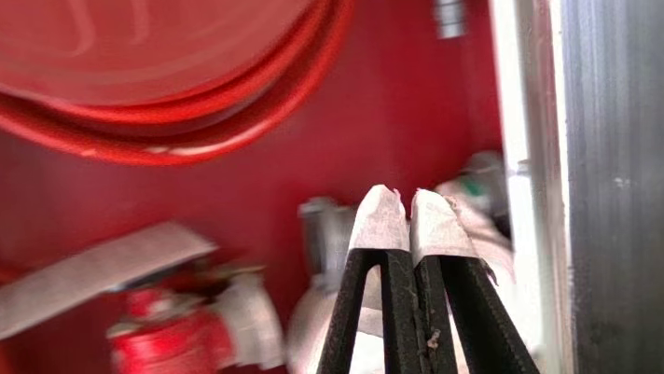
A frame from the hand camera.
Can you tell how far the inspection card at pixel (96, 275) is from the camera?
21.7in
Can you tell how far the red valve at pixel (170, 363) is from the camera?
23.0in
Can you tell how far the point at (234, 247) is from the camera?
28.0in
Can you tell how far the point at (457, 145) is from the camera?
30.7in
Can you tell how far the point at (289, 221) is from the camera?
28.6in
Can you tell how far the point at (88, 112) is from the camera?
19.8in
